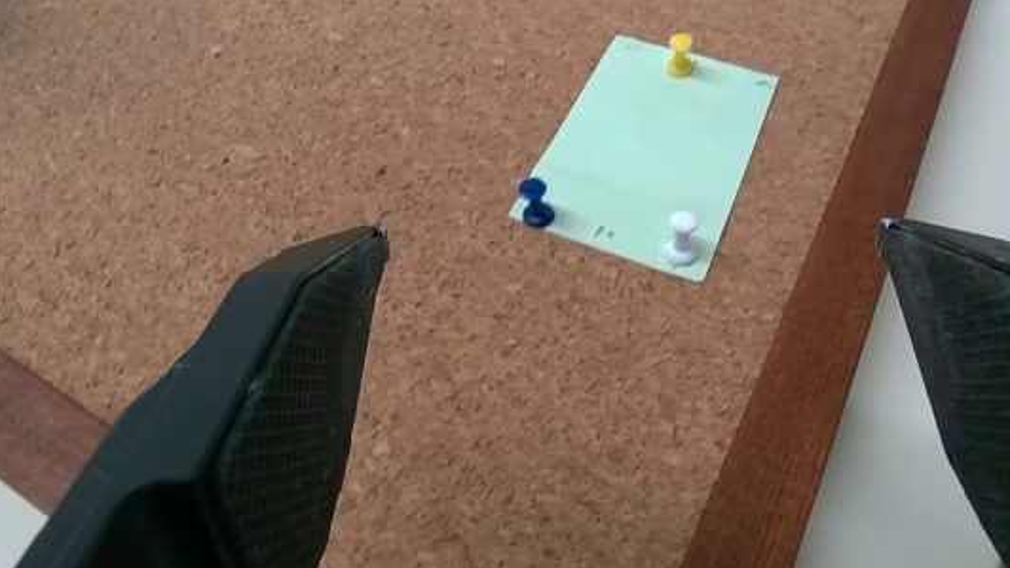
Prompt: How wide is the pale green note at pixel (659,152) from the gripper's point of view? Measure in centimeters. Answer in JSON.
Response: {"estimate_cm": 5.1}

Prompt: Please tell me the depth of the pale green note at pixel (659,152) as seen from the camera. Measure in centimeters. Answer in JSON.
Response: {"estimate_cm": 19.9}

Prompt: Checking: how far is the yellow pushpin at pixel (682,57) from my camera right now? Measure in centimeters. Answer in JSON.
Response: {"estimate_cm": 21.3}

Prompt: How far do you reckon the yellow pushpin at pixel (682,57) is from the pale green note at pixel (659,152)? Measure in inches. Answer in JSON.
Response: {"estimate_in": 1.3}

